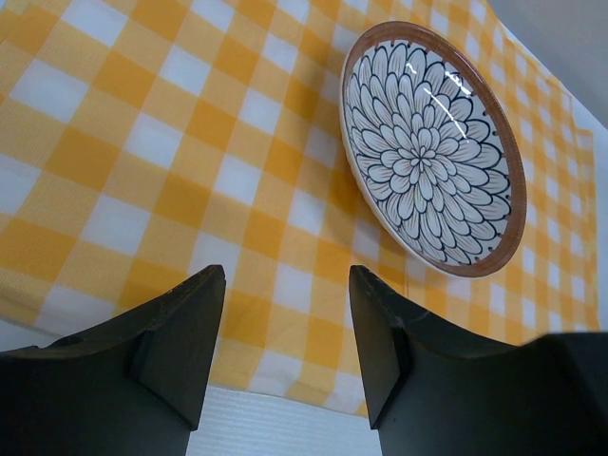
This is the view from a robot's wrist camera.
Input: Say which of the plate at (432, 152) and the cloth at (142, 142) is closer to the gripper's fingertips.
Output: cloth
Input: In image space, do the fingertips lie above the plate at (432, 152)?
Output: no
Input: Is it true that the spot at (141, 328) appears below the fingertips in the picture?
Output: yes
